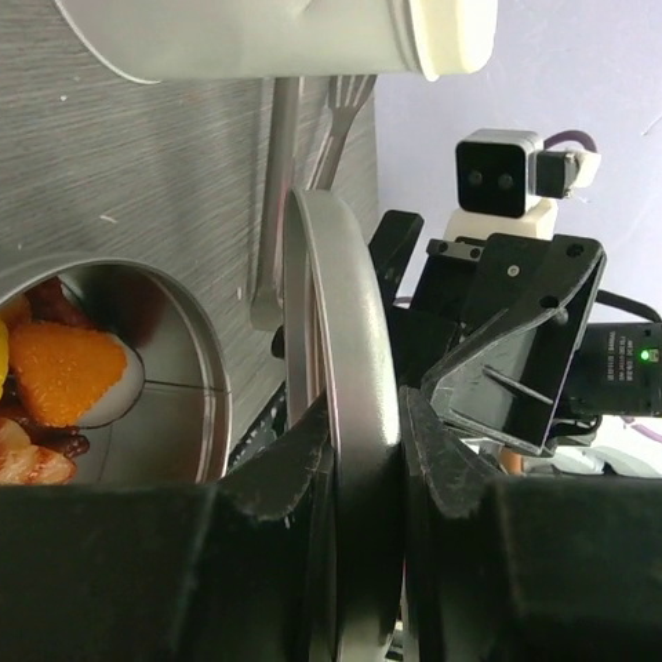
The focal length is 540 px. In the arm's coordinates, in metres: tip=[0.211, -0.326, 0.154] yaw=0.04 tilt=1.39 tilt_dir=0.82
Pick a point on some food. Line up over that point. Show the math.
Food: pixel (77, 375)
Spot straight below the gripper: (83, 374)
Error right in the image ≈ -0.001 m
Error up in the image ≈ -0.001 m
Image right, in the arm's axes = (cos(yaw), sin(yaw)) = (cos(0.04), sin(0.04)) = (0.999, 0.040)
Image up, in the arm's axes = (-sin(yaw), cos(yaw)) = (-0.040, 0.999)
Move = error right × image right + error up × image up = -0.001 × (0.999, 0.040) + (-0.001) × (-0.040, 0.999) = (-0.001, -0.001) m
Target = tip + move = (0.211, -0.326) + (-0.001, -0.001) = (0.210, -0.327) m
Distance to move = √((-0.001)² + (-0.001)²) = 0.001 m
Lined up before moving (within 0.02 m)? 0.001 < 0.02, so yes
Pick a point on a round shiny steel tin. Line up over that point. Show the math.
Round shiny steel tin: pixel (173, 437)
Spot straight below the gripper: (83, 374)
Error right in the image ≈ 0.056 m
Error up in the image ≈ -0.039 m
Image right, in the arm's axes = (cos(yaw), sin(yaw)) = (cos(0.04), sin(0.04)) = (0.999, 0.040)
Image up, in the arm's axes = (-sin(yaw), cos(yaw)) = (-0.040, 0.999)
Move = error right × image right + error up × image up = 0.056 × (0.999, 0.040) + (-0.039) × (-0.040, 0.999) = (0.058, -0.037) m
Target = tip + move = (0.211, -0.326) + (0.058, -0.037) = (0.269, -0.363) m
Distance to move = √(0.058² + (-0.037)²) = 0.069 m
Lined up before moving (within 0.02 m)? 0.069 ≥ 0.02, so no
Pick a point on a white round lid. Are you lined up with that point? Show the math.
White round lid: pixel (454, 31)
Spot straight below the gripper: (83, 374)
Error right in the image ≈ 0.056 m
Error up in the image ≈ 0.117 m
Image right, in the arm's axes = (cos(yaw), sin(yaw)) = (cos(0.04), sin(0.04)) = (0.999, 0.040)
Image up, in the arm's axes = (-sin(yaw), cos(yaw)) = (-0.040, 0.999)
Move = error right × image right + error up × image up = 0.056 × (0.999, 0.040) + 0.117 × (-0.040, 0.999) = (0.051, 0.119) m
Target = tip + move = (0.211, -0.326) + (0.051, 0.119) = (0.262, -0.207) m
Distance to move = √(0.051² + 0.119²) = 0.129 m
Lined up (within 0.02 m)? 0.129 ≥ 0.02, so no
